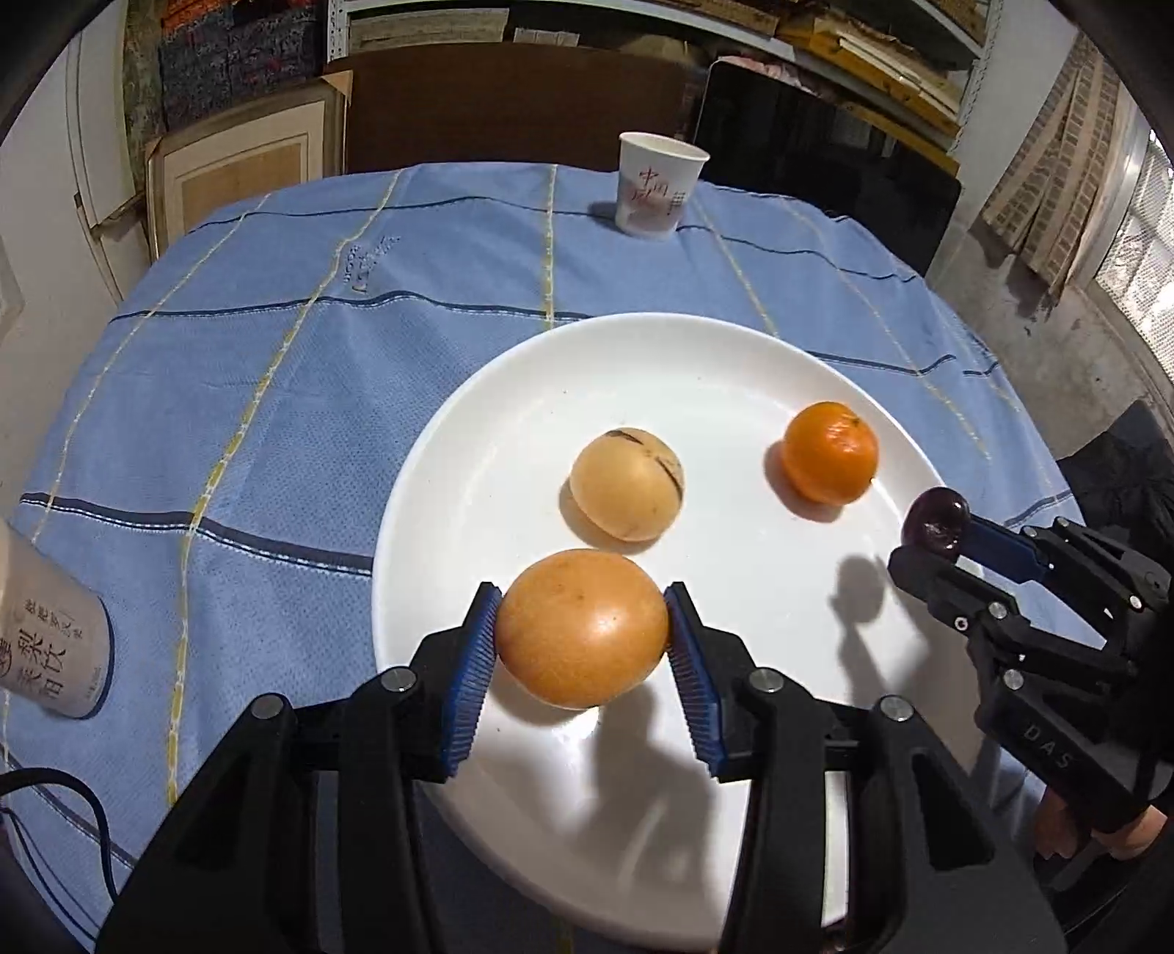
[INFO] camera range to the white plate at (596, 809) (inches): 4.4
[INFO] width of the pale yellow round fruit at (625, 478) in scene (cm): 3.9
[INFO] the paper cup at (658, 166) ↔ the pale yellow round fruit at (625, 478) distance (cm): 27.3
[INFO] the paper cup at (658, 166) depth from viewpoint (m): 0.276
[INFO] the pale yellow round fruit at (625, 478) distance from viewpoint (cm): 14.7
